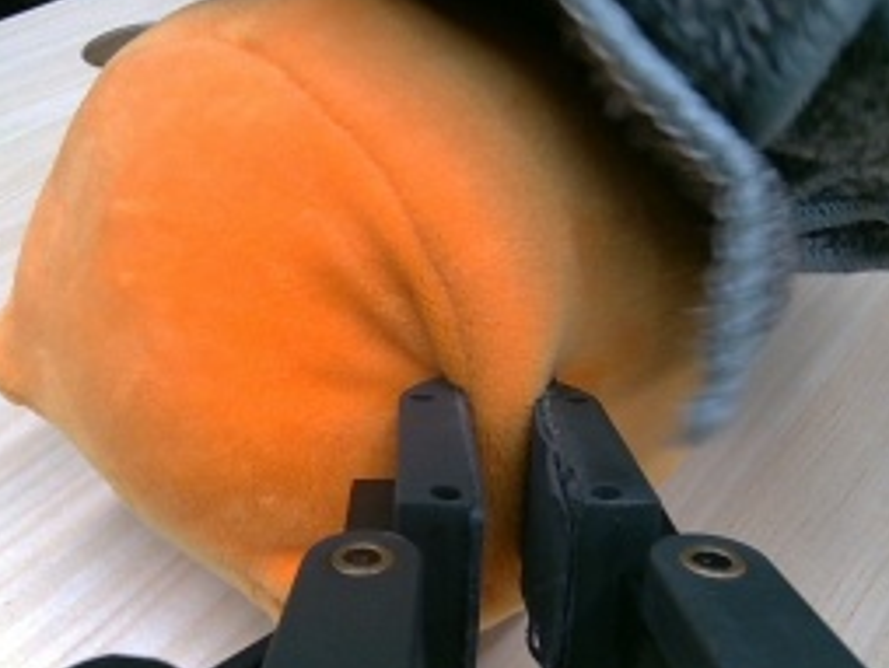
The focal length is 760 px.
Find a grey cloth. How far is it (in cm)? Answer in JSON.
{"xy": [789, 85], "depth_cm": 11.0}
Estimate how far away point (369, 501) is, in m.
0.09
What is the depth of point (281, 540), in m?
0.11
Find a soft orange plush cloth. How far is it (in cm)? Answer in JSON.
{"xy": [351, 211], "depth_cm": 9.5}
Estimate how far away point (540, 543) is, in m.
0.09
